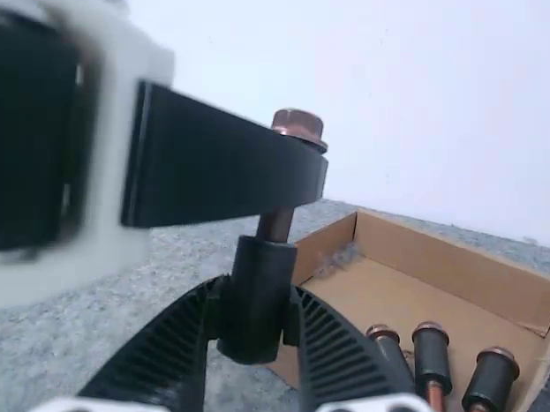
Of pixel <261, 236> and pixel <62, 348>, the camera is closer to pixel <261, 236>.
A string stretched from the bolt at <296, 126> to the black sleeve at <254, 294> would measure 5.0 cm.
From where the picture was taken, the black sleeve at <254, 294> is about 11.7 cm away.
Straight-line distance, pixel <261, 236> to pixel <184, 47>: 51.4 cm.
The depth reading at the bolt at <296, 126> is 11.4 cm.
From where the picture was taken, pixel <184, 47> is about 56.2 cm away.
